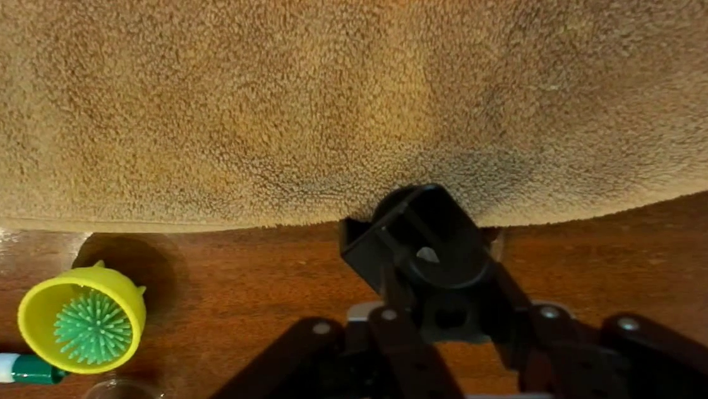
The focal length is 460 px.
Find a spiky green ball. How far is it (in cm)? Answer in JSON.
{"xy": [94, 327], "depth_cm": 24.3}
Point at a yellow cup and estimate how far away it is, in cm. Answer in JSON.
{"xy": [52, 294], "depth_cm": 23.7}
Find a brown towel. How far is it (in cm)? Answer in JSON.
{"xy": [161, 114], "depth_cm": 22.7}
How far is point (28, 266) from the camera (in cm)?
26.0
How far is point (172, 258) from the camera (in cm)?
26.5
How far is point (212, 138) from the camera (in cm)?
23.3
